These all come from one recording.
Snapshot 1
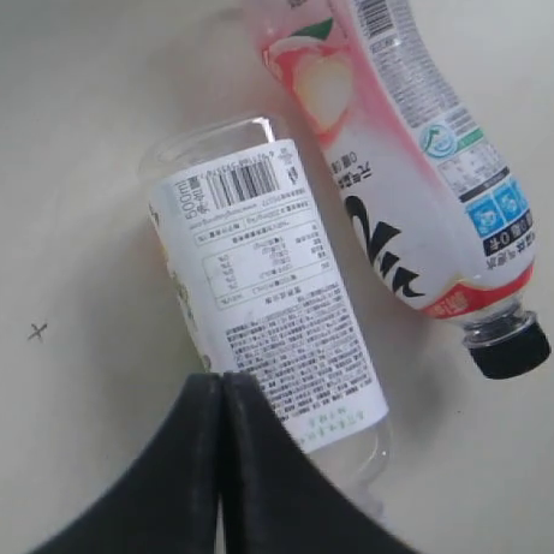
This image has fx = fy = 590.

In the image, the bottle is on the right.
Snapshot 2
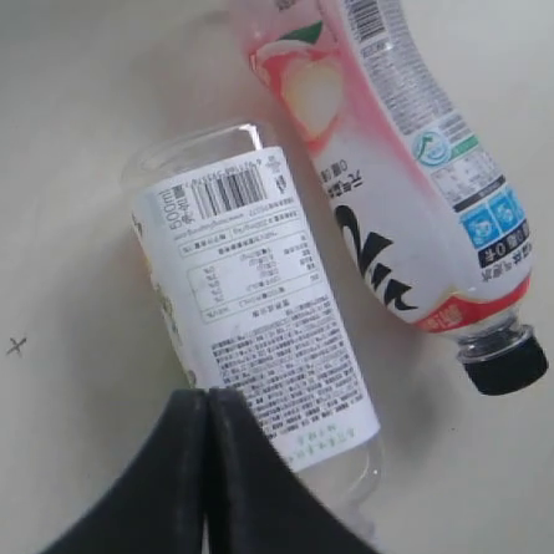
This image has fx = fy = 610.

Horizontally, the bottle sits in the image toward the right.
